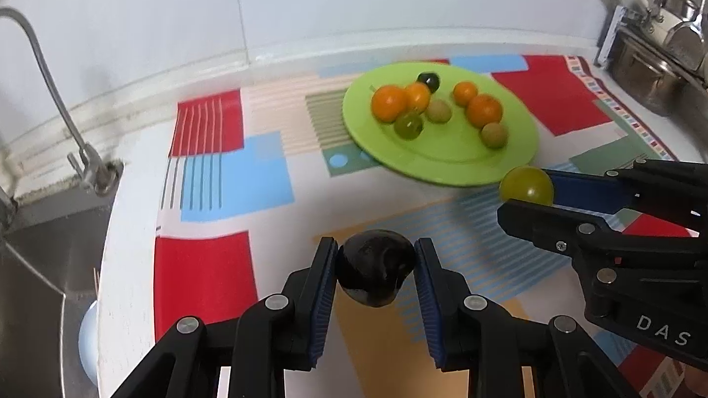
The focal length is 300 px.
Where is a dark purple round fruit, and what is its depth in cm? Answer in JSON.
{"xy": [374, 262], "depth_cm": 10.1}
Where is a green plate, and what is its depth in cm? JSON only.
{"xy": [448, 153], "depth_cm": 29.2}
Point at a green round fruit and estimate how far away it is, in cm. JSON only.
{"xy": [525, 182], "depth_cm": 12.9}
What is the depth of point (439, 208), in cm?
25.1
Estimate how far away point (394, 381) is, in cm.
15.4
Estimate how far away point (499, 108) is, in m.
0.307
